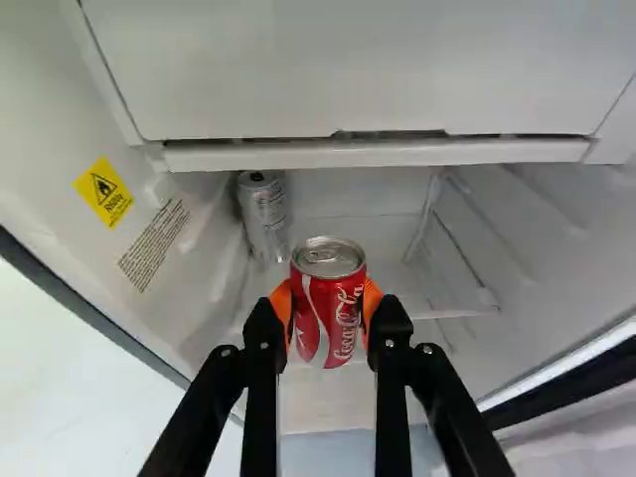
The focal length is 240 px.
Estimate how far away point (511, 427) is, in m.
0.33
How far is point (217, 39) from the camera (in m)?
0.12
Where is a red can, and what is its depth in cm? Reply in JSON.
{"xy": [328, 275], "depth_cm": 16.3}
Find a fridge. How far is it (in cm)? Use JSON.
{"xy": [370, 124], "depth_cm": 16.0}
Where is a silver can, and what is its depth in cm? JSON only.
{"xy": [261, 188], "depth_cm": 31.4}
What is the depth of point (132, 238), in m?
0.15
